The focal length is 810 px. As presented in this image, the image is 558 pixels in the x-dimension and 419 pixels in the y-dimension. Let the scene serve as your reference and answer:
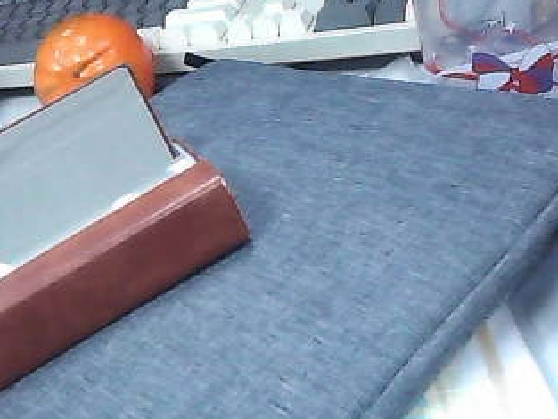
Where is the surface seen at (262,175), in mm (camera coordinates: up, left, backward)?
(15, 7, -371)

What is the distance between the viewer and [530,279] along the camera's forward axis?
1.052 ft

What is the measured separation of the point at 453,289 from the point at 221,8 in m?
0.344

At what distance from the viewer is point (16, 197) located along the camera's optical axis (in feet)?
1.225

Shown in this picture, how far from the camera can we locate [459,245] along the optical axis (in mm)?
297

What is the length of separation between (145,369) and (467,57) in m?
0.225

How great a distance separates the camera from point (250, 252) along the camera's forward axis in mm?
325

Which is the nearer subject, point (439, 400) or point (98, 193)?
point (439, 400)

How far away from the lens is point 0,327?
0.293 metres

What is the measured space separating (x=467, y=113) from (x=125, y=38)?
9.65 inches

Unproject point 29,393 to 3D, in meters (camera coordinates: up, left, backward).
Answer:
(-0.068, 0.093, -0.295)

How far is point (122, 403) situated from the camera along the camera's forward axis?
27.7 centimetres

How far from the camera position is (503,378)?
0.911 ft

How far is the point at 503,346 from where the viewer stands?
0.288 metres

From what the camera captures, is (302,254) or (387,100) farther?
(387,100)

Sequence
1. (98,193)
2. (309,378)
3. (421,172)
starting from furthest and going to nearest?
(98,193), (421,172), (309,378)

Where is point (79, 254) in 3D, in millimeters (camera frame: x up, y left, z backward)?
(-17, 75, -302)

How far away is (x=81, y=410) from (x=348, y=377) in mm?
95

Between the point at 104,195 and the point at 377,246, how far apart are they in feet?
0.489

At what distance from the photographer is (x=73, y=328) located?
30.5cm

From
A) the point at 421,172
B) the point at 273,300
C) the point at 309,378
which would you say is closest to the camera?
the point at 309,378

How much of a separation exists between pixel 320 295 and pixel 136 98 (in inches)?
5.77

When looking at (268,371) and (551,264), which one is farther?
(551,264)
